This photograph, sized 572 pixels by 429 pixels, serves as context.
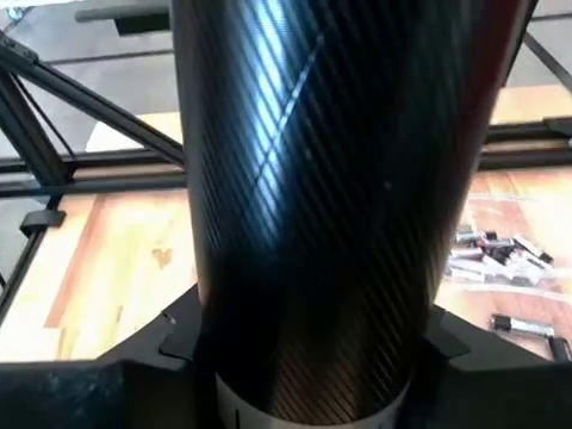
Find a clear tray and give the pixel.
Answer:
(497,253)

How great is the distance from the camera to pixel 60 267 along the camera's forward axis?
45.6 cm

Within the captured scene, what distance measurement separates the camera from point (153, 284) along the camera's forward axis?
1.427 feet

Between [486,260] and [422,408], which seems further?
[486,260]

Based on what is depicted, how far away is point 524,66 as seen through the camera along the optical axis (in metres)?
2.047

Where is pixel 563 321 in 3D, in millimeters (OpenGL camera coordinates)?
(264, -102, -387)

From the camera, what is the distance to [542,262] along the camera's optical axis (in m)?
0.421

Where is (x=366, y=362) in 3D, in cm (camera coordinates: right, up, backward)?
(1.2, -2.3, -6.1)

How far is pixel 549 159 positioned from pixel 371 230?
57.0 centimetres

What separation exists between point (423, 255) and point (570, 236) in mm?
490

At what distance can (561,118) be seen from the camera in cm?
54.6

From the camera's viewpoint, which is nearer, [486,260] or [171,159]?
[486,260]

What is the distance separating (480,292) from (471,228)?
82 millimetres

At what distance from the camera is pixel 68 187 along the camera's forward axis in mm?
530

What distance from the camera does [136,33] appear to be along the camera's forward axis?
0.693m

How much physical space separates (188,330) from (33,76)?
1.512 feet

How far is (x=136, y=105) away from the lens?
2.041 metres
